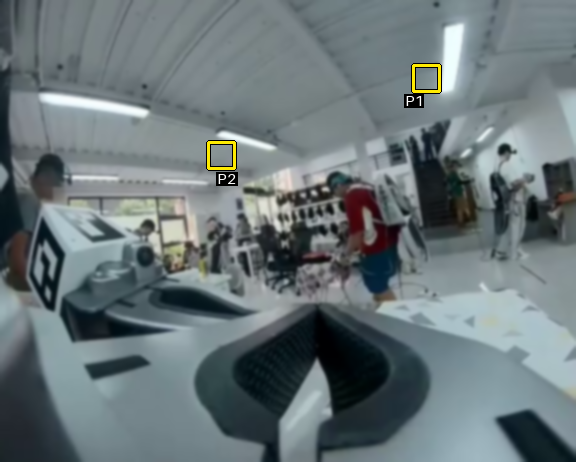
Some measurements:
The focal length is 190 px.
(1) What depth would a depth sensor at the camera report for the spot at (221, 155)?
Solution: 4.06 m
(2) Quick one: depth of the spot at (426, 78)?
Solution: 1.78 m
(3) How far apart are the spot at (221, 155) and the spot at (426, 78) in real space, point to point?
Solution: 4.20 m
